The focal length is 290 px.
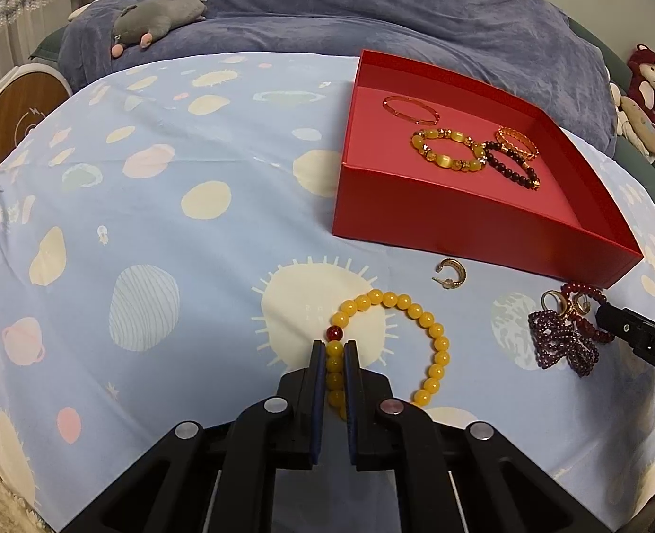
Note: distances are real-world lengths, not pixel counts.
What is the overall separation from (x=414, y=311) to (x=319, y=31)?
90.1cm

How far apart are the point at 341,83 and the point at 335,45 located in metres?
0.549

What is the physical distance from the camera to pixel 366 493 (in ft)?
0.298

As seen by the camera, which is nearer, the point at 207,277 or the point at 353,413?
the point at 353,413

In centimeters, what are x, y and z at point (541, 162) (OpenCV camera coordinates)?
(24.9, -12.4, 25.7)

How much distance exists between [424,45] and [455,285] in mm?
913

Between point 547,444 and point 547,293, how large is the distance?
100 mm

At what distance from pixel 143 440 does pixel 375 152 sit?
0.235 meters

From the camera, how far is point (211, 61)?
1.130 ft

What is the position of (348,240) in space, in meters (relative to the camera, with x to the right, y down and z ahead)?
(0.012, -0.014, 0.161)

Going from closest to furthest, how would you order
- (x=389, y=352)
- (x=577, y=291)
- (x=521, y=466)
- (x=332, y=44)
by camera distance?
1. (x=521, y=466)
2. (x=389, y=352)
3. (x=577, y=291)
4. (x=332, y=44)

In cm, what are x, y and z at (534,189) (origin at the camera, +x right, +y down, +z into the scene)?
(19.6, -7.6, 22.0)

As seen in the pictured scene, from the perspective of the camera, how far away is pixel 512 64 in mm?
774

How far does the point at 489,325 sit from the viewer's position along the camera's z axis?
0.457 feet

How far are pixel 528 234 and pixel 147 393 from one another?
0.210 meters

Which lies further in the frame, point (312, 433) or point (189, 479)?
point (312, 433)

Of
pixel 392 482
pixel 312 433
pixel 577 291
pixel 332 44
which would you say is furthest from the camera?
pixel 332 44

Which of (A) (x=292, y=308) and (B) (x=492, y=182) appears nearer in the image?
(A) (x=292, y=308)

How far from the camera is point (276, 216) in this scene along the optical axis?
0.547 feet

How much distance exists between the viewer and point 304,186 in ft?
0.601

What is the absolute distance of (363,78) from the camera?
0.924ft

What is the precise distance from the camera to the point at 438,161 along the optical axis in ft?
0.693

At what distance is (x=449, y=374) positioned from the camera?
4.85 inches
